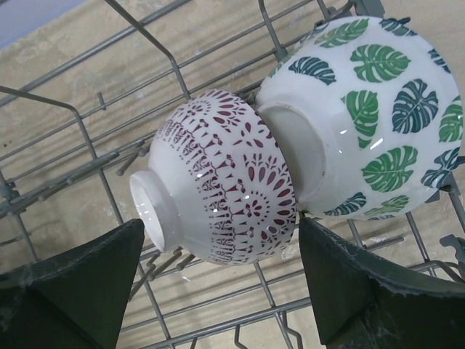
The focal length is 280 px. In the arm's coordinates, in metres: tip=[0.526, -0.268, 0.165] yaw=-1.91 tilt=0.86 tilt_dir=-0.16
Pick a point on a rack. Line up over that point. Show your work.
Rack: pixel (17, 201)
Where the gripper would land: (220, 224)
Error right in the picture ~ -0.234 m
Error up in the picture ~ 0.000 m
Picture right, in the arm's axes = (cos(yaw), sin(yaw)) = (cos(-1.91), sin(-1.91)) = (-0.333, -0.943)
Picture up, in the arm's axes = (-sin(yaw), cos(yaw)) = (0.943, -0.333)
Move = error right * picture right + error up * picture up = -0.234 * (-0.333, -0.943) + 0.000 * (0.943, -0.333) = (0.078, 0.221) m
Goal = tip + move = (0.526, -0.268) + (0.078, 0.221) = (0.604, -0.047) m
Length of the move = sqrt(0.078**2 + 0.221**2) = 0.234 m
Lined up before moving (within 0.02 m)? 0.234 >= 0.02, so no
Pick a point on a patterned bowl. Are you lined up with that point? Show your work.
Patterned bowl: pixel (360, 107)
Where the gripper would land: (220, 224)
Error right in the picture ~ 0.065 m
Error up in the picture ~ 0.054 m
Picture right, in the arm's axes = (cos(yaw), sin(yaw)) = (cos(-1.91), sin(-1.91)) = (-0.333, -0.943)
Picture up, in the arm's axes = (-sin(yaw), cos(yaw)) = (0.943, -0.333)
Move = error right * picture right + error up * picture up = 0.065 * (-0.333, -0.943) + 0.054 * (0.943, -0.333) = (0.029, -0.079) m
Goal = tip + move = (0.526, -0.268) + (0.029, -0.079) = (0.555, -0.347) m
Length of the move = sqrt(0.029**2 + (-0.079)**2) = 0.084 m
Lined up (within 0.02 m)? 0.084 >= 0.02, so no
